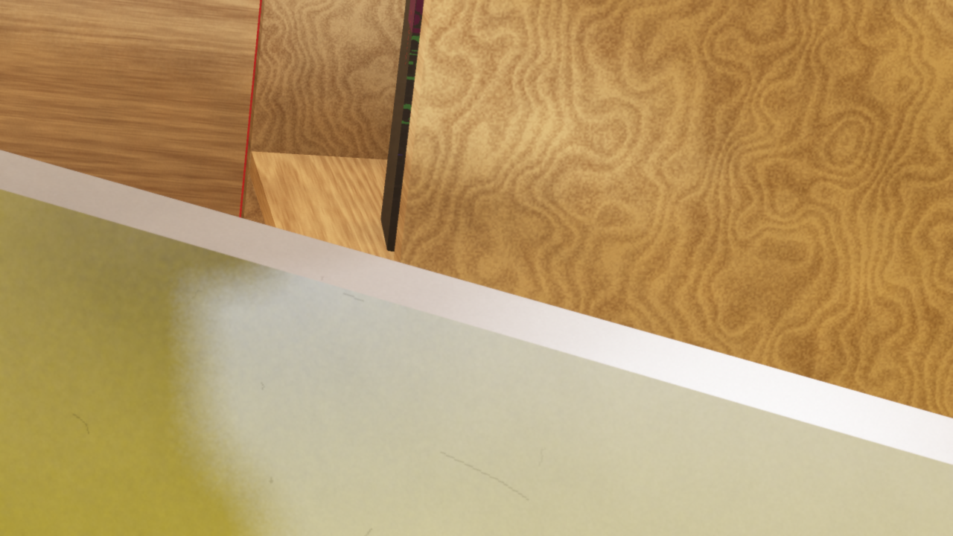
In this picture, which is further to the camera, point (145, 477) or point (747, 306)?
point (747, 306)

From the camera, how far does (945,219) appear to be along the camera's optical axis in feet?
2.505

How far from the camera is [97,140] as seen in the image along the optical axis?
3.592 ft

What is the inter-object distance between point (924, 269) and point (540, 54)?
5.53 inches

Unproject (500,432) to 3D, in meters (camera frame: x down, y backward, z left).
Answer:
(0.030, -0.455, -0.004)

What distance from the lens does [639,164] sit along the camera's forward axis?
2.425 ft

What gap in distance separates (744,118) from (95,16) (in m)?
0.418

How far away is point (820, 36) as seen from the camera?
0.735 metres

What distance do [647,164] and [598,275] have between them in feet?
0.120

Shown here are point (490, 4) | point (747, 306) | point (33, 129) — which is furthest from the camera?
point (33, 129)

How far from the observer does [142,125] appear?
3.589ft

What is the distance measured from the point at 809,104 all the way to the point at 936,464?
0.333 m

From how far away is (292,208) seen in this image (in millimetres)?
1031

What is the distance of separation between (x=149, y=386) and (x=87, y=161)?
624 millimetres

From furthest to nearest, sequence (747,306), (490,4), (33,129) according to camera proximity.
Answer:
(33,129)
(747,306)
(490,4)

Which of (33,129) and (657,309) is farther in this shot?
(33,129)

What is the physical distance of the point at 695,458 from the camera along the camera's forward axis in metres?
0.439

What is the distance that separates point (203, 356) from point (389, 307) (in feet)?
0.140

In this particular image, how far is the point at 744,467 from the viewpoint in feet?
1.429

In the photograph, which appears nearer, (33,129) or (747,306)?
(747,306)

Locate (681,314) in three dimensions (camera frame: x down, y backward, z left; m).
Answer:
(0.014, -0.759, -0.061)

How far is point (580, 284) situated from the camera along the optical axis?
0.749 m

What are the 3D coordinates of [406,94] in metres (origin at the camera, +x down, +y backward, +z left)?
(-0.067, -0.973, 0.027)
